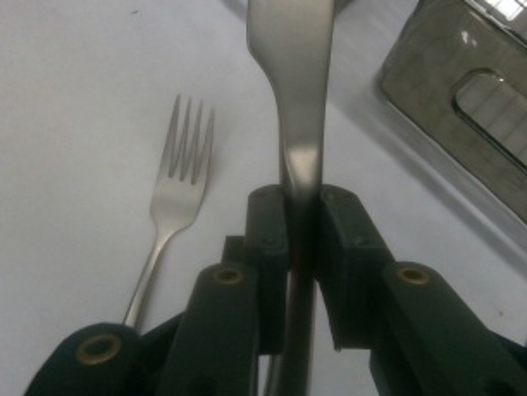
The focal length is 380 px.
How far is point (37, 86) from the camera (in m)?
0.191
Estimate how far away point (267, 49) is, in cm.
9.6
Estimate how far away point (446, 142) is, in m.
0.181
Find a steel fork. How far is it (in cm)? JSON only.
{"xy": [185, 162], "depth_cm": 18.5}
